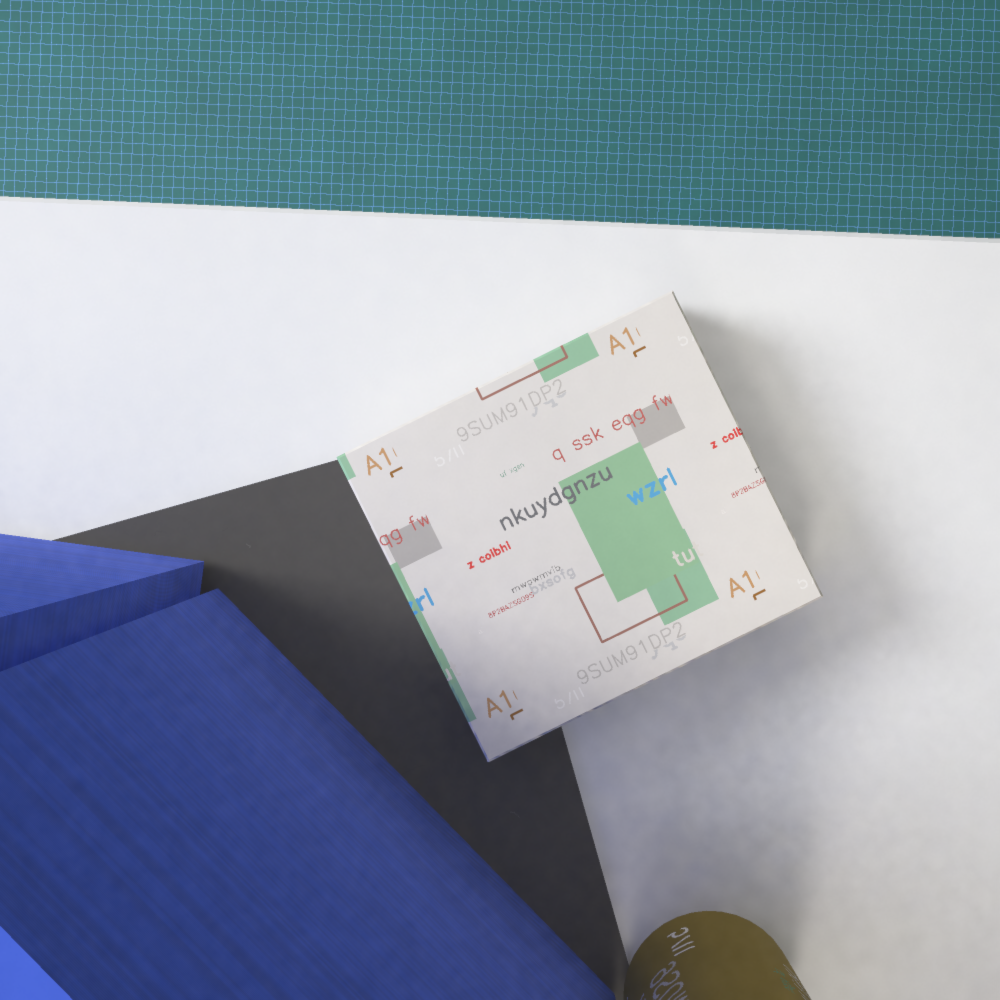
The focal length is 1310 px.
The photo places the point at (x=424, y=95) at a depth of 130.3 centimetres.
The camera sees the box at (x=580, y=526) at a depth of 43.5 centimetres.
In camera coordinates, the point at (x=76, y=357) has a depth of 46.6 centimetres.
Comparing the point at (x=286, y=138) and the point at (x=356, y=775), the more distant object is the point at (x=286, y=138).
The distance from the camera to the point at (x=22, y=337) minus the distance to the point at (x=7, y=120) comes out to -83.7 centimetres.
